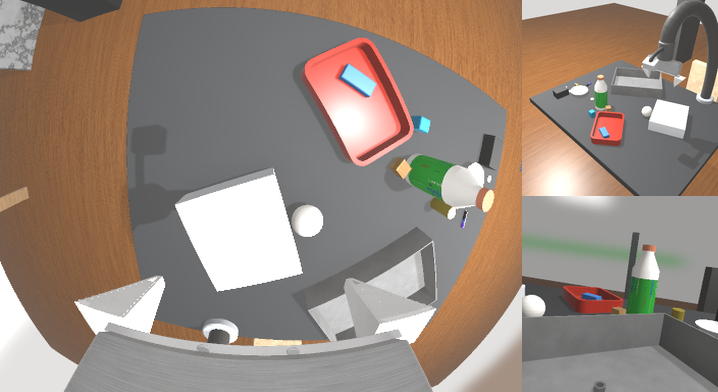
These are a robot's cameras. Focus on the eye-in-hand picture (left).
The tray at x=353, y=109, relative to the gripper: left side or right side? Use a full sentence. To line up with the tray at x=353, y=109, the gripper must shift right.
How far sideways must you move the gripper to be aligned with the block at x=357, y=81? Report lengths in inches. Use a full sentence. Seen from the wrist camera, the block at x=357, y=81 is offset from the fingertips by 6.0 inches to the right.
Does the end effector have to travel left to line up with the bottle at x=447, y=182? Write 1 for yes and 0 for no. 0
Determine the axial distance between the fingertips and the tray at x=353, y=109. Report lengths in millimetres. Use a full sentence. Ignoring sideways offset, the tray at x=353, y=109 is ahead of the fingertips along the approach axis by 252 millimetres.
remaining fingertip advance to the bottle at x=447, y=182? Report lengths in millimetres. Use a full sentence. Counting only the direction the gripper points, the bottle at x=447, y=182 is ahead of the jaw tips by 132 millimetres.
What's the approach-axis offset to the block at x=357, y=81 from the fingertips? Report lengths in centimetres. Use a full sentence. Along the tool axis, the block at x=357, y=81 sits beyond the tool tip by 23.7 centimetres.
